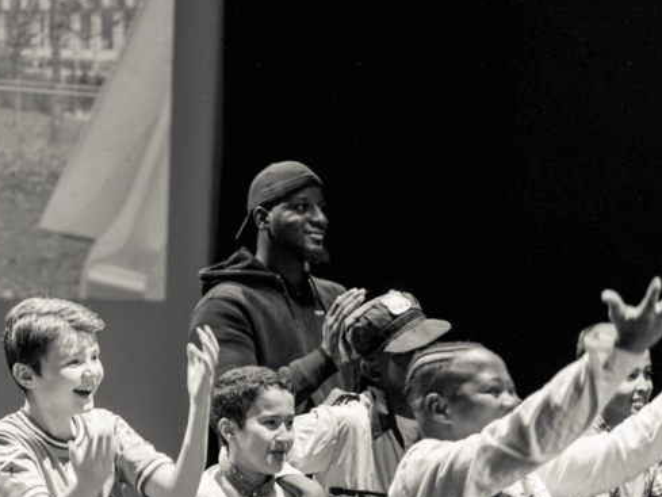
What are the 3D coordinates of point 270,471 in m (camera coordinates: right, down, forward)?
(-0.13, 0.48, 3.64)

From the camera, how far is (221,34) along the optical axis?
7.24m

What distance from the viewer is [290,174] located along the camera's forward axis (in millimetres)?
4489

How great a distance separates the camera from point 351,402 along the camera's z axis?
13.0 feet

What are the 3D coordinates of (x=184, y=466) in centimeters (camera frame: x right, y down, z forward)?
(-28, 42, 326)

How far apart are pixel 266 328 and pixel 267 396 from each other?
30.0 inches

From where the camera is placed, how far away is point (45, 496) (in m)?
3.20

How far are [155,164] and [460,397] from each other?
4.05 metres

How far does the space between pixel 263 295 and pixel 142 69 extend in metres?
2.67

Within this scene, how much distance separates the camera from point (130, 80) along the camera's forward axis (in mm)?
6855

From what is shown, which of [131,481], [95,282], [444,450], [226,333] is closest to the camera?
[444,450]

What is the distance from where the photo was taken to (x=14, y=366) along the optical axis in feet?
11.5

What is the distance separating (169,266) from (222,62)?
3.01 ft

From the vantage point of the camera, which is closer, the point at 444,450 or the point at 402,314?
the point at 444,450

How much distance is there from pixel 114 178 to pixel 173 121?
435 millimetres

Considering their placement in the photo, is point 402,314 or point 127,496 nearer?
point 402,314

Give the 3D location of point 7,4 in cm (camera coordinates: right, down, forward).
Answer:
(-123, -93, 641)

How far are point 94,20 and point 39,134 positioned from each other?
0.53 m

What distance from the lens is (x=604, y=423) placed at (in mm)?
4178

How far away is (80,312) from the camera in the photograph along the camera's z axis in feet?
11.6

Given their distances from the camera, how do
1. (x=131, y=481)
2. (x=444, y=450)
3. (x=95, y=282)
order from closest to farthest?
(x=444, y=450) < (x=131, y=481) < (x=95, y=282)

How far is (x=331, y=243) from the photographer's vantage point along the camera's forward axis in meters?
7.27
